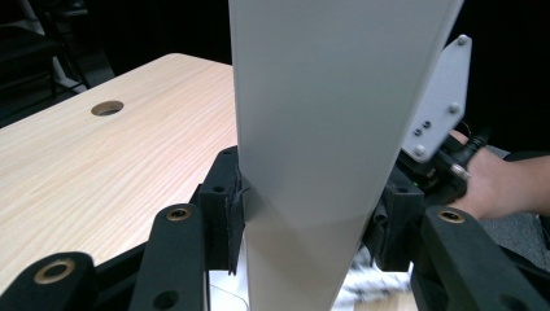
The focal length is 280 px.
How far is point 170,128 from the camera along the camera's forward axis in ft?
1.39

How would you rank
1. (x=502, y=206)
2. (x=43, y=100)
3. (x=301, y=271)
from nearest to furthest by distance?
1. (x=301, y=271)
2. (x=502, y=206)
3. (x=43, y=100)

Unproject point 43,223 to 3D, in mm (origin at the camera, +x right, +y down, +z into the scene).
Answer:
(-239, 70, 288)

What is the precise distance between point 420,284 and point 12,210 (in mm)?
393

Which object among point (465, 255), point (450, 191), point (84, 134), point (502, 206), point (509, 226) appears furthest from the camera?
point (509, 226)

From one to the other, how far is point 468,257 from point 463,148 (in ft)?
0.51

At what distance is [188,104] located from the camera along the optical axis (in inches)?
18.86

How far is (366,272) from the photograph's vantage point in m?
0.24

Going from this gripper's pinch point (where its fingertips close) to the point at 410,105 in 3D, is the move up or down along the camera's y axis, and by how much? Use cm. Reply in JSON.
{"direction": "up", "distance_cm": 1.8}

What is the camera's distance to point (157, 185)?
13.12 inches

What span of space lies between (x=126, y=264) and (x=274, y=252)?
5.2cm

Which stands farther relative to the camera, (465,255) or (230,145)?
(230,145)

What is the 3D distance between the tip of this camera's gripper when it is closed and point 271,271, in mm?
42

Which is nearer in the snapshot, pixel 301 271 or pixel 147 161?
pixel 301 271

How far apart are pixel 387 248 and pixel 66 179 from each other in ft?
1.25

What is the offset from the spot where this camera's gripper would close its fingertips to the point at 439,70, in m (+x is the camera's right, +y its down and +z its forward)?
(0.098, -0.064, 0.070)

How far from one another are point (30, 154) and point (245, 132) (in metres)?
0.43

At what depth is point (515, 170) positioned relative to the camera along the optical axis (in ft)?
0.80

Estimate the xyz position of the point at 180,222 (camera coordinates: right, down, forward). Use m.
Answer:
(-0.023, 0.016, 0.068)

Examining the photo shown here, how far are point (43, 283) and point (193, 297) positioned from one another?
0.095 feet

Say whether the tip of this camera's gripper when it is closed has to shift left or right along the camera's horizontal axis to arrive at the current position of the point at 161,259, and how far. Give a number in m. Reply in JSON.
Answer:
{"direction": "left", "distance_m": 0.032}

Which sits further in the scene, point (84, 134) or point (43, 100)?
point (43, 100)

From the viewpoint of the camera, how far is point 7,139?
1.280 ft

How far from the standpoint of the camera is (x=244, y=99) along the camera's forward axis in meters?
0.07

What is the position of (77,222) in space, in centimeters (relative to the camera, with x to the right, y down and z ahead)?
(-20.6, 6.9, 29.1)

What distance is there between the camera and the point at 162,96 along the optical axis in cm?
49.7

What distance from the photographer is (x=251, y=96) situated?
0.226 feet
